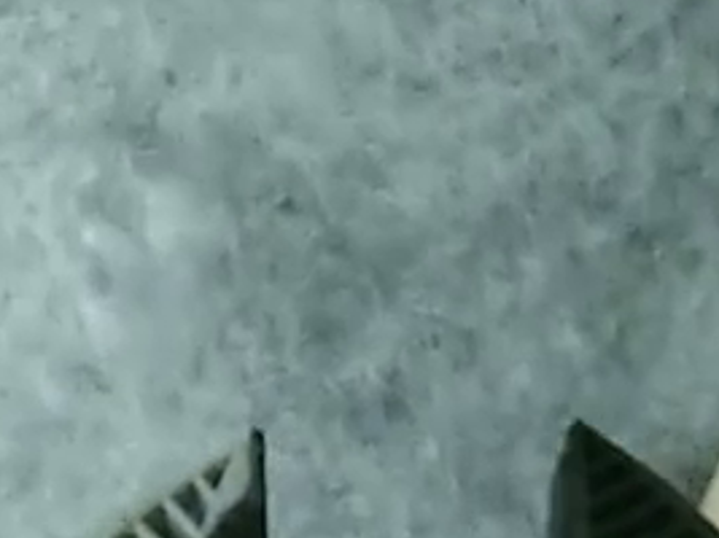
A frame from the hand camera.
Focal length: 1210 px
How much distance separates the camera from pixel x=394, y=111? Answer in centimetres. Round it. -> 15cm
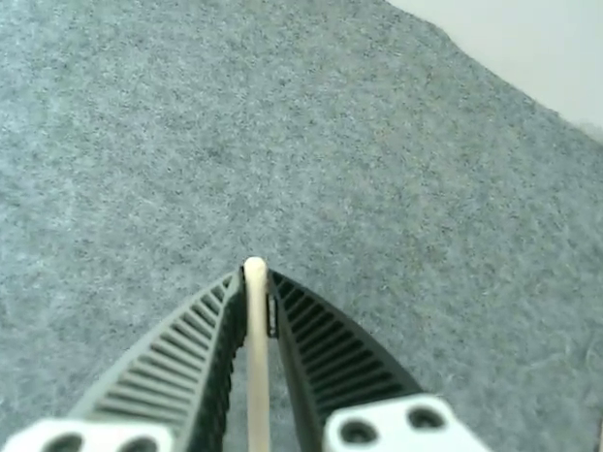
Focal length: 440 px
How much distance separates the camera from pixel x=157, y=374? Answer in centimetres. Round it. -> 9cm
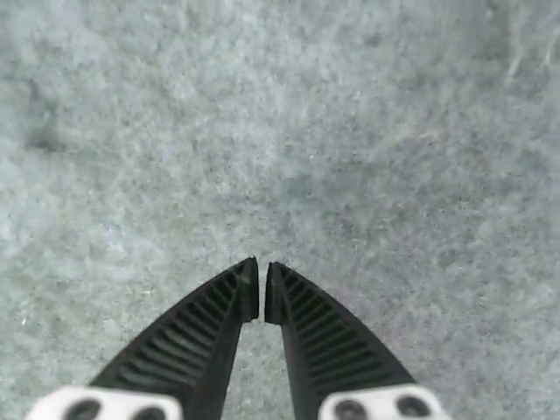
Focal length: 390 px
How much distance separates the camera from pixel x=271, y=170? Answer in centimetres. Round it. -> 14cm
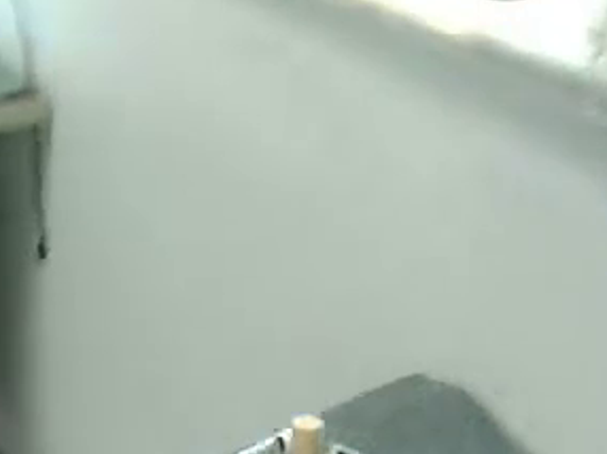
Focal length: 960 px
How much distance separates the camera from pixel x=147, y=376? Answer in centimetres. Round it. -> 108cm
